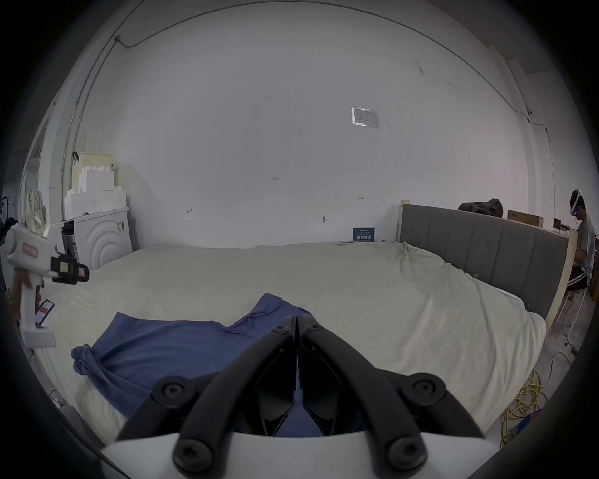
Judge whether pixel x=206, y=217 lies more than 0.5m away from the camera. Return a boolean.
true
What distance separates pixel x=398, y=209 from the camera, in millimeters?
1233mm
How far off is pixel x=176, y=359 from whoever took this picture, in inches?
10.4in
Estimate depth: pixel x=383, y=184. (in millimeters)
1184mm
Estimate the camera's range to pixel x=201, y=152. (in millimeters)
1044mm
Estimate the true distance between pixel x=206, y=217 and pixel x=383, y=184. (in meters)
1.318m
